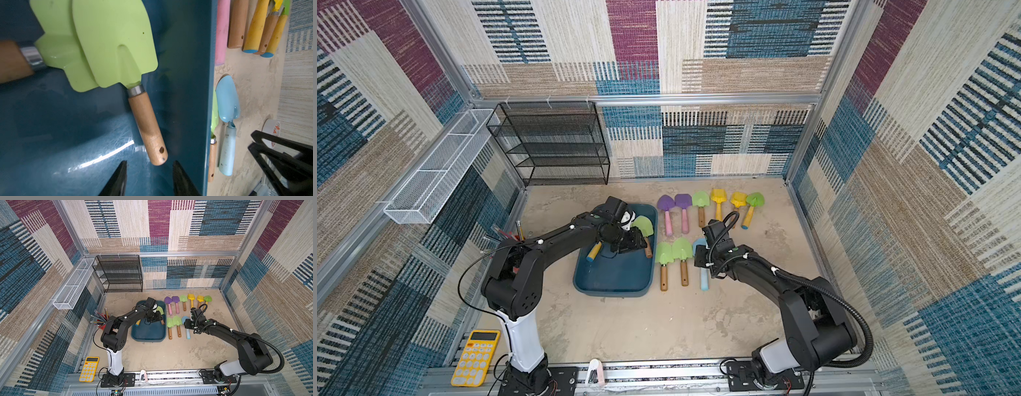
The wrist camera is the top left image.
The forward offset of the wooden handle near [147, 127] from the gripper's fingertips along the gripper's pointing direction is 0.03 m.
